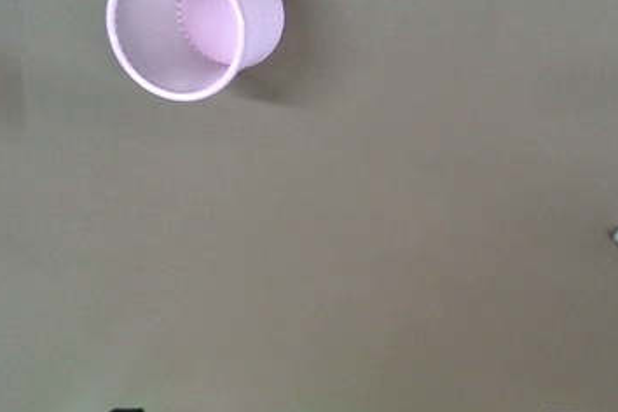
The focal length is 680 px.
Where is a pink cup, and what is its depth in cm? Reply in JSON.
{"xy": [187, 21], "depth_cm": 50.8}
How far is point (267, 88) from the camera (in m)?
0.52
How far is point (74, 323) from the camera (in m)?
0.63
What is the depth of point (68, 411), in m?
0.67
